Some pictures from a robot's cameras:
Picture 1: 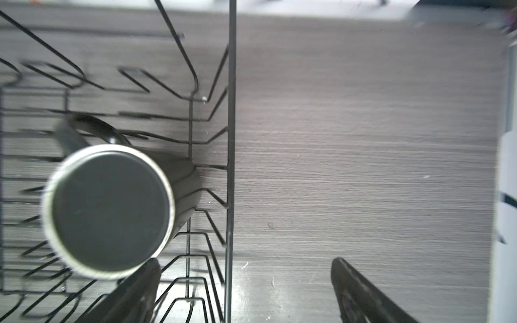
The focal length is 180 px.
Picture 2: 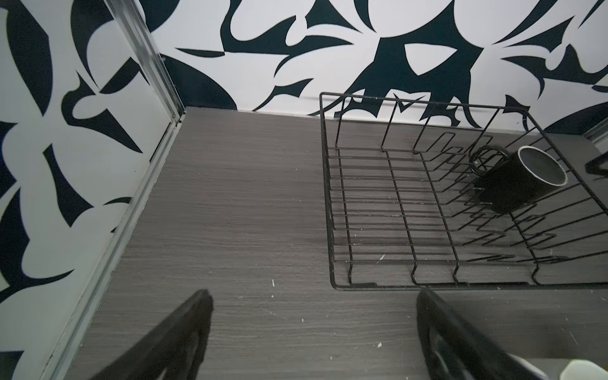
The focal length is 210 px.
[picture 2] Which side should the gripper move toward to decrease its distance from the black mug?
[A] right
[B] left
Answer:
A
